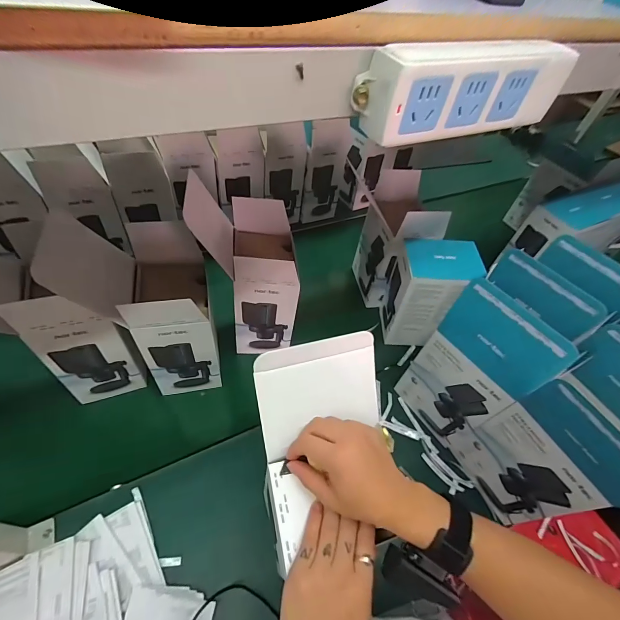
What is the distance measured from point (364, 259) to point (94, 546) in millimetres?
748

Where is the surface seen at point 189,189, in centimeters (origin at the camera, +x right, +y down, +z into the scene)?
(-18.2, -18.1, 50.5)

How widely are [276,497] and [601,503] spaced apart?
0.404m

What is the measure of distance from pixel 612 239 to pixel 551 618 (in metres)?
1.189

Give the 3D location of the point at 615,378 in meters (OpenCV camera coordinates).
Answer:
(0.414, 0.093, 0.453)

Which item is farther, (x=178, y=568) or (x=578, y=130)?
(x=578, y=130)

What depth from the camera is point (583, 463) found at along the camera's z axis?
409 millimetres

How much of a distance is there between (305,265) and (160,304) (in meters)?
0.896

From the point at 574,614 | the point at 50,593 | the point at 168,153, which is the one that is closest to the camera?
the point at 574,614

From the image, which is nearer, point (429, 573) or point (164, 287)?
point (429, 573)

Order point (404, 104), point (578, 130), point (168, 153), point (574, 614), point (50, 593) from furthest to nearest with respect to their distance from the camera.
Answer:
point (578, 130), point (168, 153), point (50, 593), point (574, 614), point (404, 104)

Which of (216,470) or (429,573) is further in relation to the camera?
(216,470)

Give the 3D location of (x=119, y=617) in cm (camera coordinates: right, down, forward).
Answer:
(-25.2, 40.6, 44.1)

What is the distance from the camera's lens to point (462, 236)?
1.748 metres

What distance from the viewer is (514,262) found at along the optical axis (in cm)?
48.4

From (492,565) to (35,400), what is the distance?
89.4 cm

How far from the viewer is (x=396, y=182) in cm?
73.6

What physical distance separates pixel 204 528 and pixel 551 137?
1.881m

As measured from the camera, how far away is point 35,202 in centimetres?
63.0

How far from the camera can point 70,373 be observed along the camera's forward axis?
1.869 ft

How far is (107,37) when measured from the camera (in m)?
0.151

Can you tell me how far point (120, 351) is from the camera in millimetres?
570

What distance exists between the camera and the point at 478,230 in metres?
1.669
